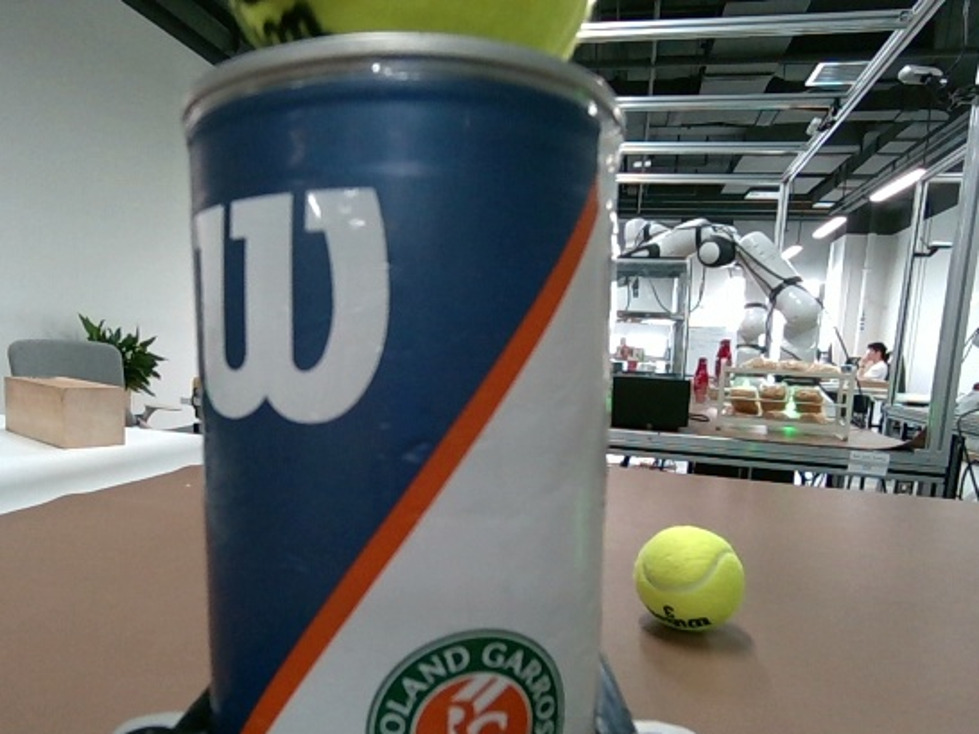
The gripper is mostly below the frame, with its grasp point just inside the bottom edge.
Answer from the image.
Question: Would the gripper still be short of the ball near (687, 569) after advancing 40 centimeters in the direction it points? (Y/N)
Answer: N

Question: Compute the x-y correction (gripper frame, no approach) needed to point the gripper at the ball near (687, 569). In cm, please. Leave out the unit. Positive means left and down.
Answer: [-14.9, 4.3]

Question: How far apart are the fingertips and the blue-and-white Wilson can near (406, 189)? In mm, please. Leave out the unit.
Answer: 122

